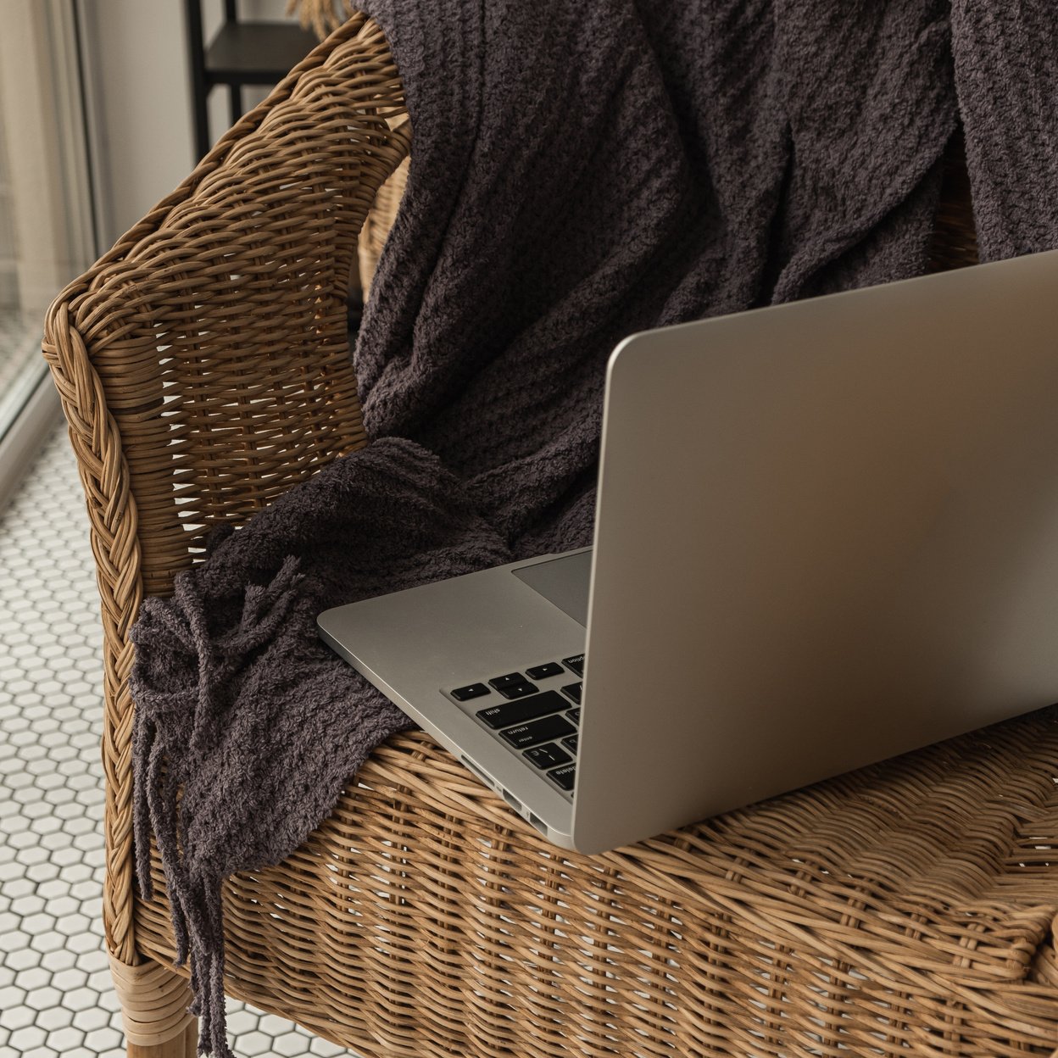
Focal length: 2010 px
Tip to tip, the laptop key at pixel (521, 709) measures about 0.040 m.
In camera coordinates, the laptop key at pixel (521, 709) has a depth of 0.900 m.
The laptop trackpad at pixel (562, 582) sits 1.019 m from the camera.
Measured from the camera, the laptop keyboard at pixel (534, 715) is 0.898 m away.
